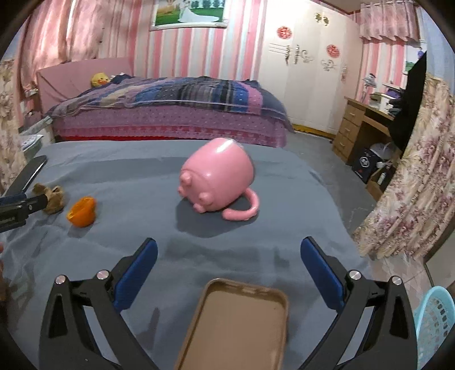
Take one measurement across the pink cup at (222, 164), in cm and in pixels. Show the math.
Actual span ≈ 8.3 cm
Edge pixels: (216, 210), (226, 138)
Span in the image = √((226 - 216)² + (210 - 138)²) = 73 px
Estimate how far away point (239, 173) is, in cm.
19.4
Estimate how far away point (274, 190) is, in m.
0.25
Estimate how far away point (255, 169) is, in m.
0.28
